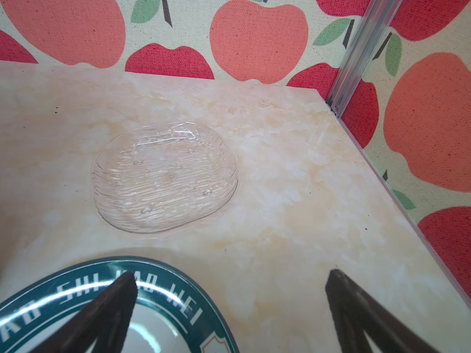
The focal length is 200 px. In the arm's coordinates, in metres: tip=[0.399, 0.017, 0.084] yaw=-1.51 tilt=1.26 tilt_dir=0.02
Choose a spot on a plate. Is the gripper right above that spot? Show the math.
Plate: pixel (178, 321)
Spot straight below the gripper: (219, 311)
Offset right in the picture ≈ -0.027 m
Offset up in the picture ≈ -0.003 m
Picture right, in the arm's axes = (cos(yaw), sin(yaw)) = (cos(-1.51), sin(-1.51)) = (0.061, -0.998)
Picture up, in the arm's axes = (-sin(yaw), cos(yaw)) = (0.998, 0.061)
Move = offset right * picture right + offset up * picture up = -0.027 * (0.061, -0.998) + (-0.003) * (0.998, 0.061) = (-0.005, 0.027) m
Target = tip + move = (0.399, 0.017) + (-0.005, 0.027) = (0.394, 0.044) m
Length of the move = sqrt((-0.005)^2 + 0.027^2) = 0.027 m
Lined up (within 0.02 m)? 0.027 >= 0.02, so no
